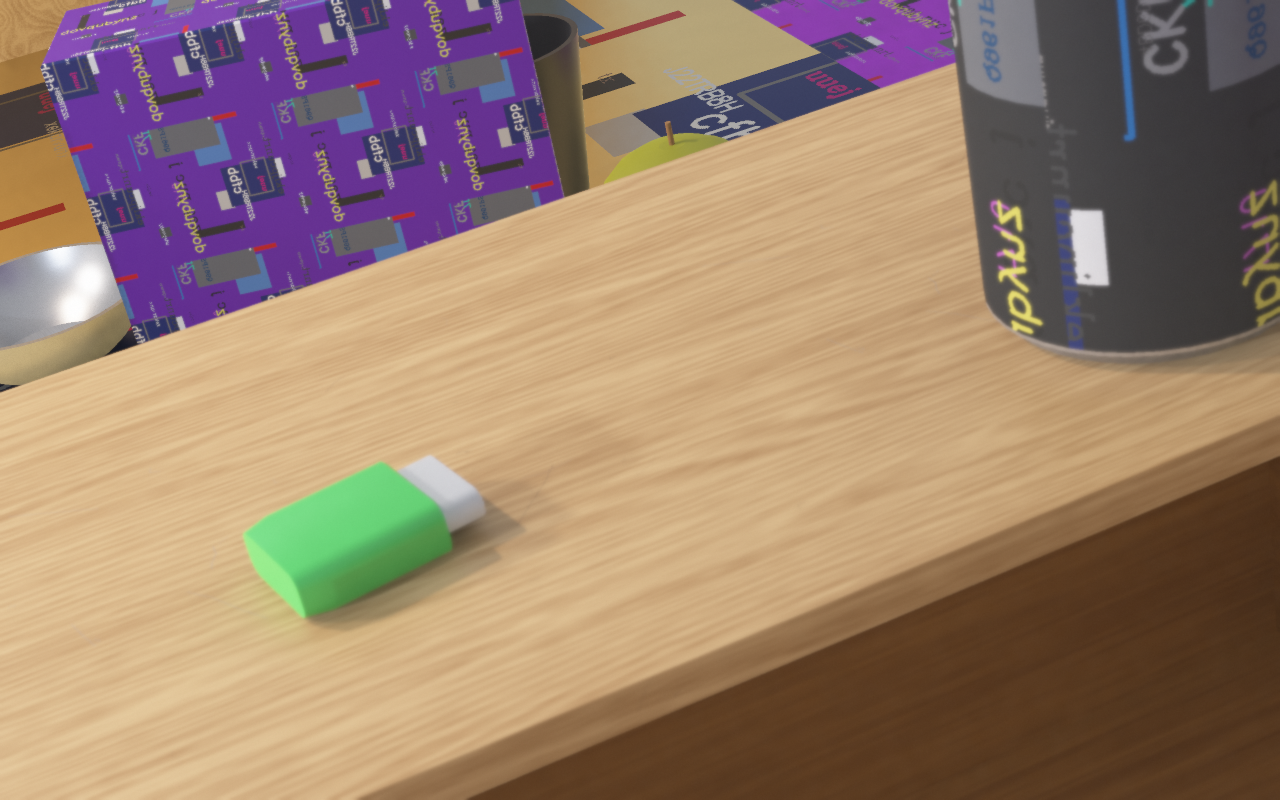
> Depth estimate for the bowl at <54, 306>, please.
1007 millimeters.
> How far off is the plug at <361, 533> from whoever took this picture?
415 millimeters.
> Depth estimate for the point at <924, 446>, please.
426 millimeters.
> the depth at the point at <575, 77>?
961 millimeters.
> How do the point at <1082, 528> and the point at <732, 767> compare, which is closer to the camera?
The point at <1082, 528>.
